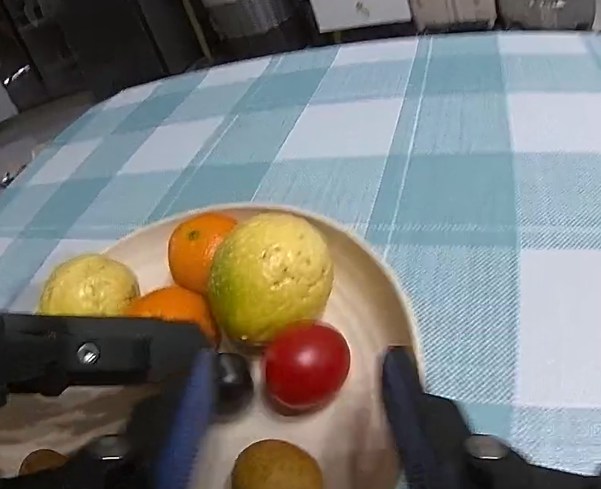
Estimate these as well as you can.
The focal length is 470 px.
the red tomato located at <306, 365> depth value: 15.0 cm
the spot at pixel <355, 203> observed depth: 25.4 cm
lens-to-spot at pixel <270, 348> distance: 15.8 cm
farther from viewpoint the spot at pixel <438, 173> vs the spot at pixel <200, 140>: the spot at pixel <200, 140>
